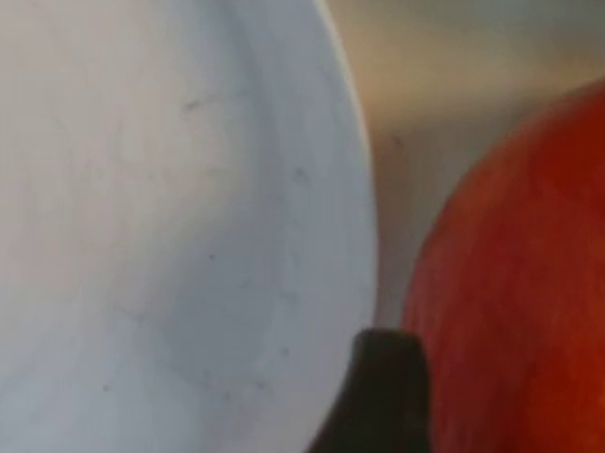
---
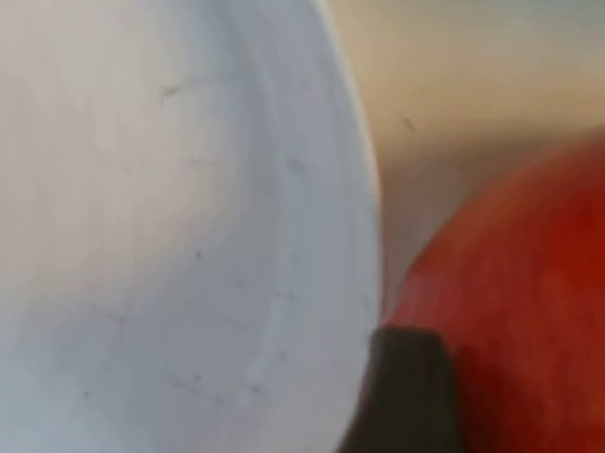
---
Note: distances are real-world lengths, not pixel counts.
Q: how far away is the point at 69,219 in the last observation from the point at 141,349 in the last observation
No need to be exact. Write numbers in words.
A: One inch.
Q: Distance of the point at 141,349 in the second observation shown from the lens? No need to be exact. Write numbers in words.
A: Seven inches.
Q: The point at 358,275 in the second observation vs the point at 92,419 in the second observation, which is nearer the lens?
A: The point at 358,275 in the second observation.
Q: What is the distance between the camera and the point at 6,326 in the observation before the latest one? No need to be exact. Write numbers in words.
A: Eight inches.
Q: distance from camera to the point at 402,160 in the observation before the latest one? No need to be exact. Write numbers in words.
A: Seven inches.
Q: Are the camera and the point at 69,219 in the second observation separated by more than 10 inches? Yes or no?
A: No.
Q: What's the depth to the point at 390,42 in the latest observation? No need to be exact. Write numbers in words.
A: Six inches.
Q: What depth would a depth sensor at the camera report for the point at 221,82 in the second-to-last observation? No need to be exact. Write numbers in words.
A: Seven inches.
